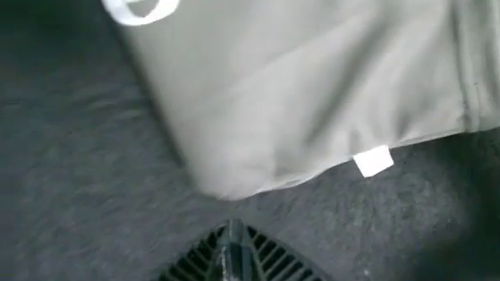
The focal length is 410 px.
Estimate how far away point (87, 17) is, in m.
0.22
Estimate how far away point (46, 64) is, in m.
0.23
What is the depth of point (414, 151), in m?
0.22
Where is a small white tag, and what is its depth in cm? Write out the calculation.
Pixel: (372, 160)
Edges: (358, 167), (390, 155)
Size in the image = sqrt((390 - 358)^2 + (167 - 155)^2) = 34 px
Physical size: about 1.9 cm
Distance = focal length * physical size / size in the image = 410 * 1.9 / 34 = 22.9 cm
